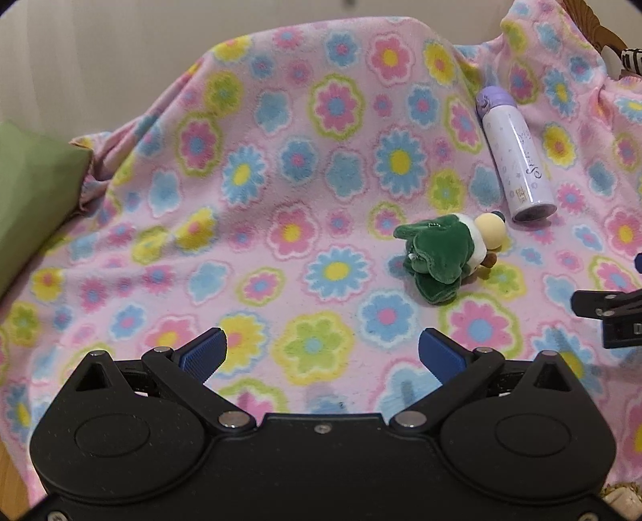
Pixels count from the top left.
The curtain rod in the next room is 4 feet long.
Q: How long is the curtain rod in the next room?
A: The curtain rod in the next room is 4 feet long.
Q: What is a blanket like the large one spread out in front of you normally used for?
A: Keeping someone warm
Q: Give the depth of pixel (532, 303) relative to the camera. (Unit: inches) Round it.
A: 8 inches.
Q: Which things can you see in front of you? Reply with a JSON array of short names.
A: ["flowered blanket", "green plush toy", "white bottle or can with a purple cap", "green cushion", "black gripper with blue pads"]
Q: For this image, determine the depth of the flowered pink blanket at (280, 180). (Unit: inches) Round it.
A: 13 inches.
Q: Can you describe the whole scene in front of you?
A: A pink blanket covered in colourful flowers is draped over a piece of furniture, with a green cushion at the left. A small green plush toy and a white cylindrical container with a purple cap rest on the blanket. Your black gripper with blue pads is at the bottom, and part of another black device shows at the right edge.
